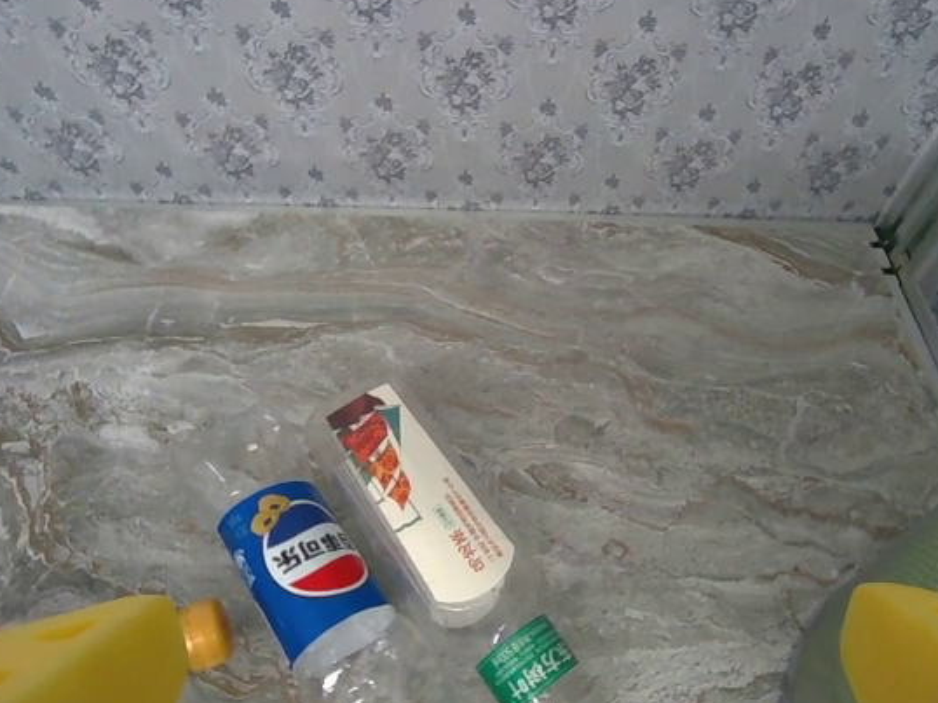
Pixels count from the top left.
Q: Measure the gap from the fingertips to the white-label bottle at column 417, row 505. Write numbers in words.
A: nine inches
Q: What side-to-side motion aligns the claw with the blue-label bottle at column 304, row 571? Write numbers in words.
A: left four inches
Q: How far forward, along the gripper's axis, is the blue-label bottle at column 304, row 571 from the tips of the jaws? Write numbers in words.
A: seven inches
